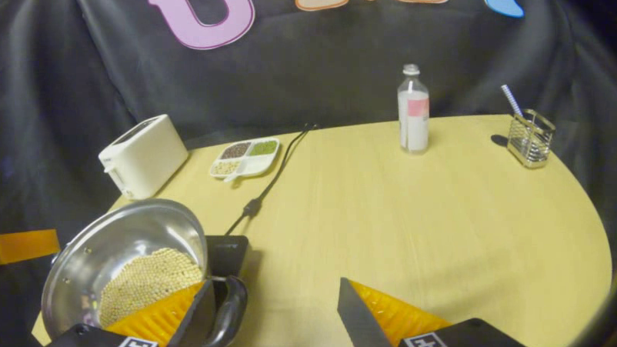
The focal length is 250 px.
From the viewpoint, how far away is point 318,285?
0.284 metres

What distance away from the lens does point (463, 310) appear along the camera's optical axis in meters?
0.201

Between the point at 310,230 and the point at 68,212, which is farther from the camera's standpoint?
the point at 68,212

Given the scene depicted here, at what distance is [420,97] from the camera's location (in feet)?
1.387

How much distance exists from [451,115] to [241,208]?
2.017ft

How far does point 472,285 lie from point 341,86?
1.839 feet

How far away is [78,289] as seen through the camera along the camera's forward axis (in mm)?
195

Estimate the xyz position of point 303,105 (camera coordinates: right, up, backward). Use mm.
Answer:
(-10, 209, -644)

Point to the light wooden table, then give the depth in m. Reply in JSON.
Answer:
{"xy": [435, 224], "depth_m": 0.327}

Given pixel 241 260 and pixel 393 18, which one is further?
pixel 393 18

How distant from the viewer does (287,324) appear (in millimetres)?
241

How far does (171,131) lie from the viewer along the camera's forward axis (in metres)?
0.601

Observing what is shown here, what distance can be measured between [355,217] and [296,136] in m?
0.361

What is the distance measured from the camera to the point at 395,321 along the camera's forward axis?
90 mm

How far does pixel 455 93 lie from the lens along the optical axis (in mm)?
554

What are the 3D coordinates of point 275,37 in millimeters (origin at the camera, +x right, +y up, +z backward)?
(-67, 378, -516)

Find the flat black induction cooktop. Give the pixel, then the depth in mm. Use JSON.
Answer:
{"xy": [226, 255], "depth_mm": 288}

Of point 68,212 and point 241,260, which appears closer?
point 241,260

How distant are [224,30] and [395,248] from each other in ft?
2.124
